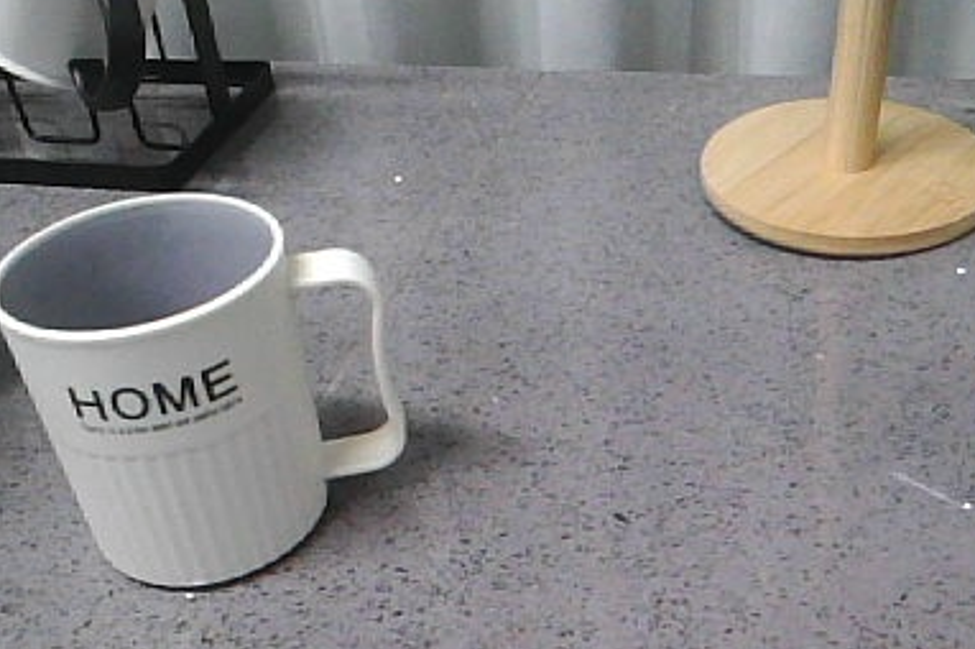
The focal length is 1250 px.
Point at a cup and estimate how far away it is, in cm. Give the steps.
Pixel: (172, 287)
Endpoints: (137, 197), (297, 542)
Span in the image = sqrt((297 - 137)^2 + (542 - 197)^2) = 380 px
Physical span ≈ 11.6 cm
Depth = focal length * physical span / span in the image = 1250 * 11.6 / 380 = 38.2 cm
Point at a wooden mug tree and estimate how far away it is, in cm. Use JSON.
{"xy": [853, 172], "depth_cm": 53.8}
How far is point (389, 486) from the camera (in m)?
0.420
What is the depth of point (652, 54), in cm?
70.4
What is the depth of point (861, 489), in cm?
39.8
